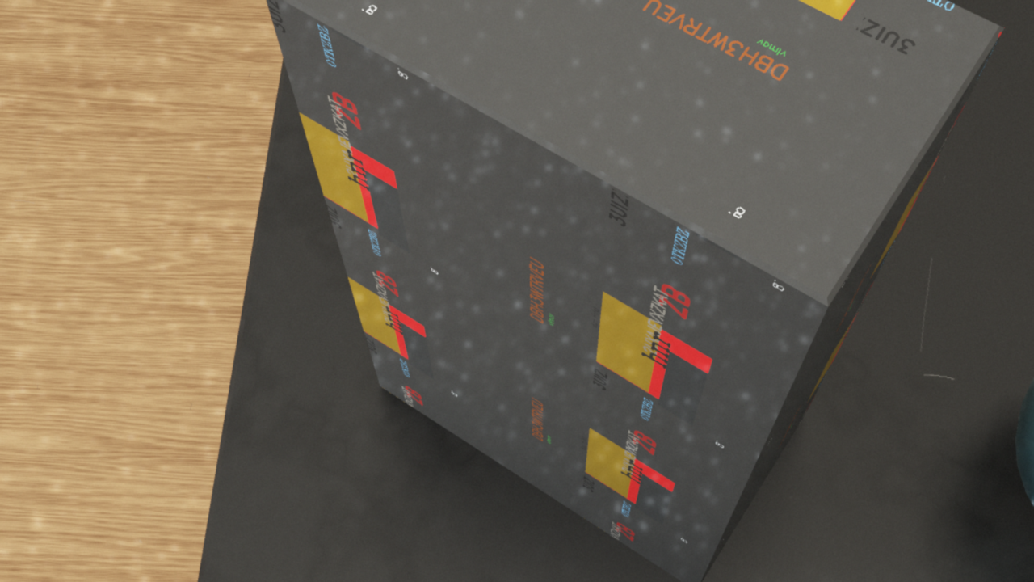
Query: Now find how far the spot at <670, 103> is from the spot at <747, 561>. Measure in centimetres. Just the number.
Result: 17.9
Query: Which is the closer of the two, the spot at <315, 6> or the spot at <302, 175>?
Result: spot at <315, 6>
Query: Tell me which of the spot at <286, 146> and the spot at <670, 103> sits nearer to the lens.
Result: spot at <670, 103>
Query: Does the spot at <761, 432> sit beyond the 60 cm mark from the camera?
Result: Nope.
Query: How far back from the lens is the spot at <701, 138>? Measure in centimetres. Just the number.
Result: 19.4
